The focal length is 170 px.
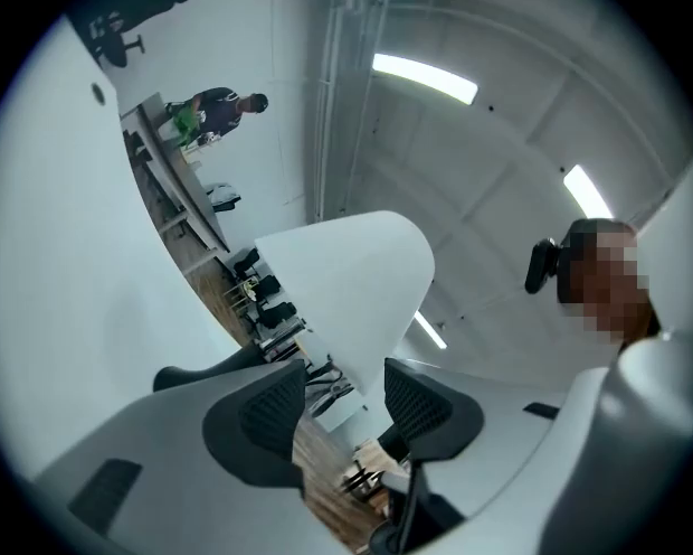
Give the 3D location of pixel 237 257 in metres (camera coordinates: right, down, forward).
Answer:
(-2.740, -0.490, 3.800)

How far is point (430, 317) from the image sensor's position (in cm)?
420.0

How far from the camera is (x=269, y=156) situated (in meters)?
2.524

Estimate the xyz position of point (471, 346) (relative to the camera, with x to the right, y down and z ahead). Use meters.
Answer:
(3.060, 1.697, 3.446)

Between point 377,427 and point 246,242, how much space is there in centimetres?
534.4

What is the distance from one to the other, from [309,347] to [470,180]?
437.6 cm

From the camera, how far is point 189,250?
210.7cm

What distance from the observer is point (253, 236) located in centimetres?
369.1

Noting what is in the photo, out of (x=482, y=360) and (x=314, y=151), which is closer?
(x=314, y=151)

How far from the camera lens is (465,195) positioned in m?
2.193

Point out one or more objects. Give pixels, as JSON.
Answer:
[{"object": "pale shade", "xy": [350, 284]}]

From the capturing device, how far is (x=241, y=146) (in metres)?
2.054

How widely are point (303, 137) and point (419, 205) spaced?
8.582ft

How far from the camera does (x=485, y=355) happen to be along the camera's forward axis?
10.381 ft

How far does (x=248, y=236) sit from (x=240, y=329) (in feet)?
7.065

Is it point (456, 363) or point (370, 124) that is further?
point (456, 363)

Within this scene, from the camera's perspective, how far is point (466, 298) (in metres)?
3.081

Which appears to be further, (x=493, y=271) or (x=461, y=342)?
(x=461, y=342)
